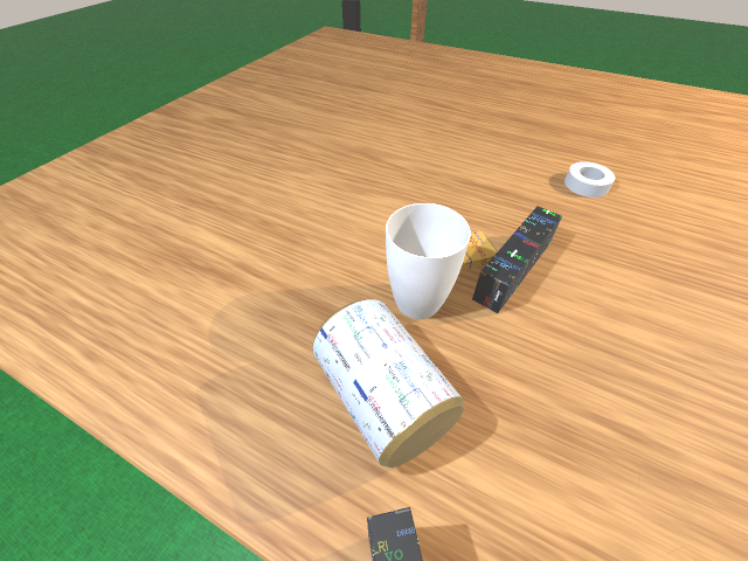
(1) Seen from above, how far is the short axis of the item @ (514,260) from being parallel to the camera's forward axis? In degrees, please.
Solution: 51°
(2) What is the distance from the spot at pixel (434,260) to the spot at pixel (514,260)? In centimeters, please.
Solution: 11.7 cm
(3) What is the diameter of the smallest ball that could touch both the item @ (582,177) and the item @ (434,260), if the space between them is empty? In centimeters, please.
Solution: 26.8 cm
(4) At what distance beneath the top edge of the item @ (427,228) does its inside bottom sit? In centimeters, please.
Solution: 9.1 cm
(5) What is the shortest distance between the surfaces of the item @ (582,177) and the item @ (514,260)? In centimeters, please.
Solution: 12.4 cm
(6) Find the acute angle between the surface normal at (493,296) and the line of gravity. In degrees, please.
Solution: 90°
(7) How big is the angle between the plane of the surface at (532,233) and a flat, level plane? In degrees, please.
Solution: 0°
